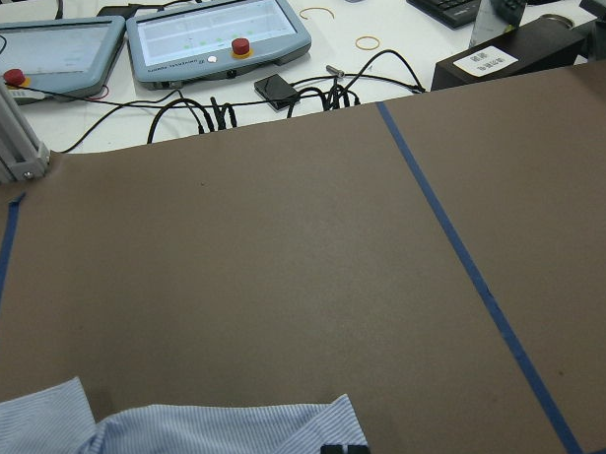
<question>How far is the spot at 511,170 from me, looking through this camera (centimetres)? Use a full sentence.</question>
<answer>The distance from the camera to the spot at 511,170 is 45.8 cm.</answer>
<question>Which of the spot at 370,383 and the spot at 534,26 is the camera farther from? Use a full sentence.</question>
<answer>For the spot at 370,383 versus the spot at 534,26, the deeper object is the spot at 534,26.</answer>
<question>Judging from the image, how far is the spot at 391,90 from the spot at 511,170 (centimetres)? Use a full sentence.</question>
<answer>A straight line from the spot at 391,90 to the spot at 511,170 would be 32.0 cm long.</answer>
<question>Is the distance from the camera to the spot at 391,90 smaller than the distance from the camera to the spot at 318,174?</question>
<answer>nope</answer>
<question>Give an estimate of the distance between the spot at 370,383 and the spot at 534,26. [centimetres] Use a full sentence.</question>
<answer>Going straight from the spot at 370,383 to the spot at 534,26 covers 64.5 cm.</answer>
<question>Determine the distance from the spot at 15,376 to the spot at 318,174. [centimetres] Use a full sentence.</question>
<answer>The 3D distance between the spot at 15,376 and the spot at 318,174 comes to 31.3 cm.</answer>
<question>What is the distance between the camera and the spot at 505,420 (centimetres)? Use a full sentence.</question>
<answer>As far as I can tell, the spot at 505,420 is 31.0 cm from the camera.</answer>
